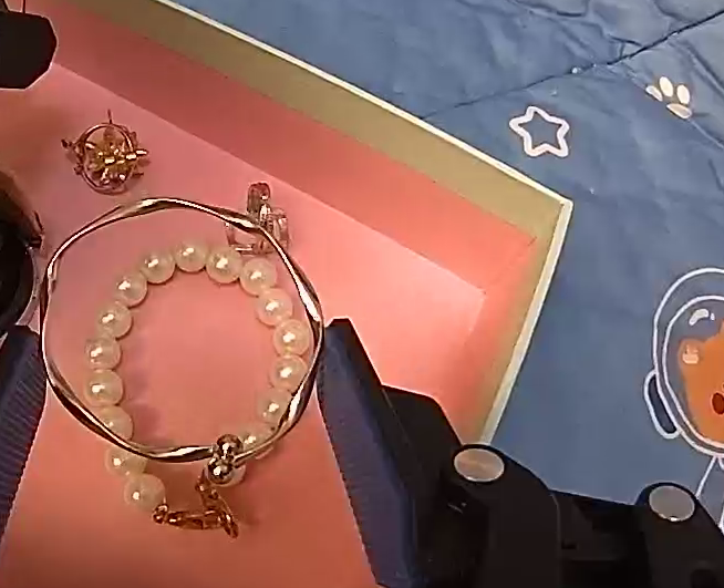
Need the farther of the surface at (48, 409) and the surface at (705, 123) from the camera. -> The surface at (705, 123).
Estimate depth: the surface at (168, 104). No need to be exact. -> 0.19 m.
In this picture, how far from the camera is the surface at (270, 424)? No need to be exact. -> 0.17 m.
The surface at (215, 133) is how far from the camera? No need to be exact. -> 0.19 m.
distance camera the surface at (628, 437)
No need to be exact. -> 0.19 m.
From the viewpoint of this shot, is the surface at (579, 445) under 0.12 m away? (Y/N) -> N.
